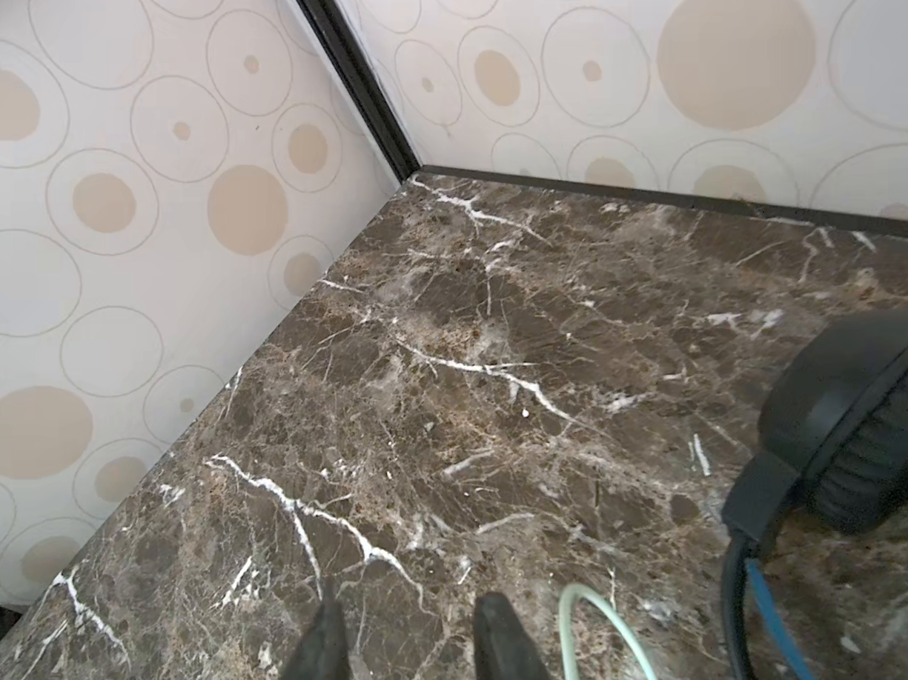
If a person nudged the black headphones into line with the gripper, toward which side of the image would they nudge it?
Answer:
Left.
if the gripper shifts left, is it moving toward the ear cup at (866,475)? (Y/N)
Answer:
N.
